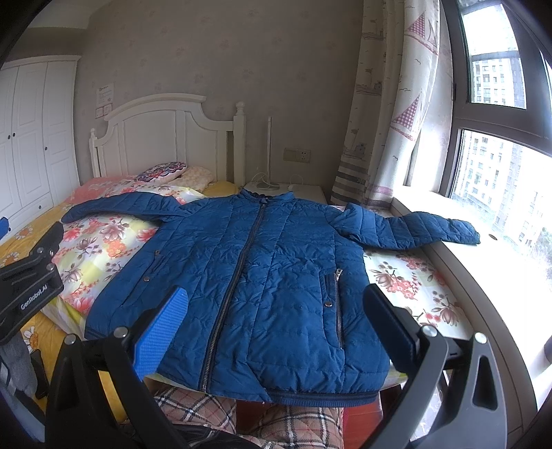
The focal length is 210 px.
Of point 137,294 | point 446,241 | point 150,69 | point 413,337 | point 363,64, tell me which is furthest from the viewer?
point 150,69

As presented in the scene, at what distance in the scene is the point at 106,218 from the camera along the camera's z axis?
1.644 feet

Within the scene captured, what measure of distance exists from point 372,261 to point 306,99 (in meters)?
1.159

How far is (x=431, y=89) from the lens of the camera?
48.3 centimetres

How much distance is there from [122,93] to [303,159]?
163.9cm

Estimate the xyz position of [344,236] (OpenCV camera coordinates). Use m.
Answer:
(0.176, 0.021, 0.522)

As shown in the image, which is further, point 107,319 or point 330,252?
point 330,252

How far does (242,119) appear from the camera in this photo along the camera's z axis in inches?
48.76

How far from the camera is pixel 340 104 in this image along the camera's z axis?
3.883ft

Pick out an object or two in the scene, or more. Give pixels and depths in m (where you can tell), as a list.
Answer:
- jacket [262, 276]: 0.386 m
- quilt [100, 248]: 0.403 m
- headboard [162, 131]: 1.302 m
- windowsill [459, 262]

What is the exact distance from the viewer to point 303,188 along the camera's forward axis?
4.487ft

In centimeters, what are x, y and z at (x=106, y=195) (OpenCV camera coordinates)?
(-67.1, -12.9, 64.4)

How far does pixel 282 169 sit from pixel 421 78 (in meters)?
1.066

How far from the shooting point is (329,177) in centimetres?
142.6

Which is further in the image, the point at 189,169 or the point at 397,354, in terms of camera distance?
the point at 189,169

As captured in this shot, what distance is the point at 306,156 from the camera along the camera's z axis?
1373mm

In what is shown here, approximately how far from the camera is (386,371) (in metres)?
0.230

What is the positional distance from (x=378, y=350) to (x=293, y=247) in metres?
0.281
